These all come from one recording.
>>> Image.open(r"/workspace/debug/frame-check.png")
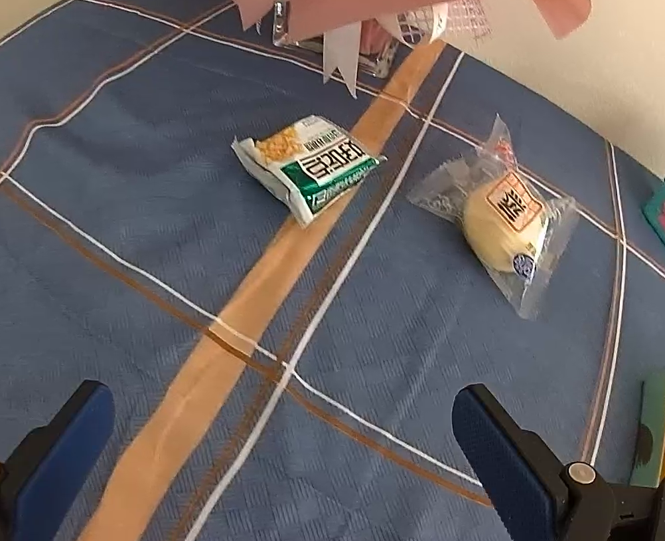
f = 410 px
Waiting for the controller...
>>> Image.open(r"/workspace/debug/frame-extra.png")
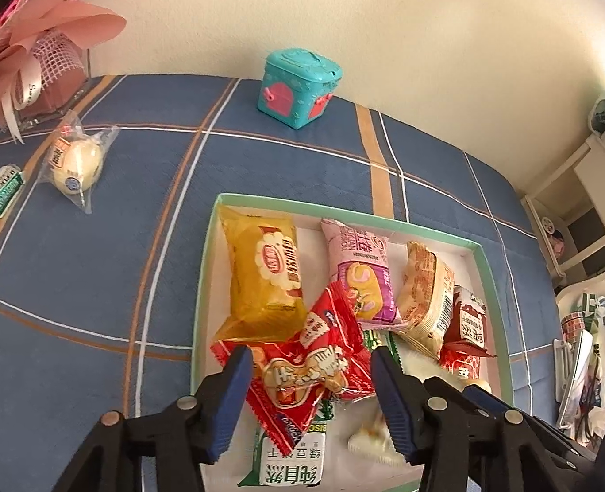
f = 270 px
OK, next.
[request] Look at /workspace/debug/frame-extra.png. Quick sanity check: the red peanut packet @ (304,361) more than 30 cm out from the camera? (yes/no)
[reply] No.
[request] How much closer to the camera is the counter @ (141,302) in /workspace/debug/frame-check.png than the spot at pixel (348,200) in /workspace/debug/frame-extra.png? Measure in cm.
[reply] 8.9 cm.
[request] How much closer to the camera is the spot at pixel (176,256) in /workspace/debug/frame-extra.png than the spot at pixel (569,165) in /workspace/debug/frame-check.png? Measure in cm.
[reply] 12.2 cm.
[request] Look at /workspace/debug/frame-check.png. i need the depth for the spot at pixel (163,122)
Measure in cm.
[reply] Approx. 25.4 cm.
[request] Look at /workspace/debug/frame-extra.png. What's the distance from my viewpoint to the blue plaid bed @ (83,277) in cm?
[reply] Approx. 16.9 cm.
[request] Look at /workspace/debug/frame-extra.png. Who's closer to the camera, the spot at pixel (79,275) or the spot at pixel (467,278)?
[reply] The spot at pixel (79,275).
